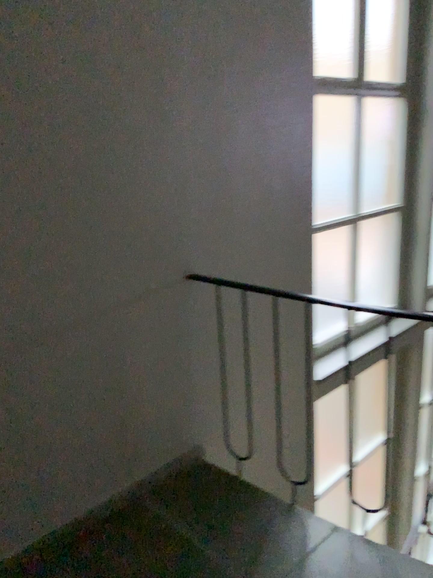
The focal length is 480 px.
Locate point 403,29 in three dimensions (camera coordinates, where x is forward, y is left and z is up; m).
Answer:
(3.70, -1.45, 1.95)

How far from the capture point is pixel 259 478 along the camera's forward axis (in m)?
2.47

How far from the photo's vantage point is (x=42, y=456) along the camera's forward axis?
176 centimetres

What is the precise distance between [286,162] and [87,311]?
1272 mm

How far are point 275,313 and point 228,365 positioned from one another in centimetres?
48

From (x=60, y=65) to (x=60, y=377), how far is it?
107cm

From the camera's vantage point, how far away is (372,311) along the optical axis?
8.00 ft

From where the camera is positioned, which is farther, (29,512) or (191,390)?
(191,390)

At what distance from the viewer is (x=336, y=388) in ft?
10.9

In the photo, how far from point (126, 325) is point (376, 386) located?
302cm

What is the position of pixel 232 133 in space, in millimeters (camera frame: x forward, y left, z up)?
(2143, -75, 666)

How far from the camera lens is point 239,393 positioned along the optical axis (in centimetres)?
244

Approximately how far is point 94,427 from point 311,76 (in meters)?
1.97

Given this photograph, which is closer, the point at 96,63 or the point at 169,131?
the point at 96,63

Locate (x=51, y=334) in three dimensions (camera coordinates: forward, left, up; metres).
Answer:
(1.70, 0.58, -0.18)

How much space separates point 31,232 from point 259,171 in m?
1.14

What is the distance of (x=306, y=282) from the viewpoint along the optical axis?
8.87 feet

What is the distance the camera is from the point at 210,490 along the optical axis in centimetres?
208

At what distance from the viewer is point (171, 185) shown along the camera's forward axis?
1.96 metres

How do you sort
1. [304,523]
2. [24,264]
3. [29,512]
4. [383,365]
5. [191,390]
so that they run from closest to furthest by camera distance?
[24,264] → [29,512] → [304,523] → [191,390] → [383,365]

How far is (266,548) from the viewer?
1759 mm

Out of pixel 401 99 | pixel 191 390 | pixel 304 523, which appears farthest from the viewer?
pixel 401 99

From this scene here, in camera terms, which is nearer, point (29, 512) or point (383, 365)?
point (29, 512)
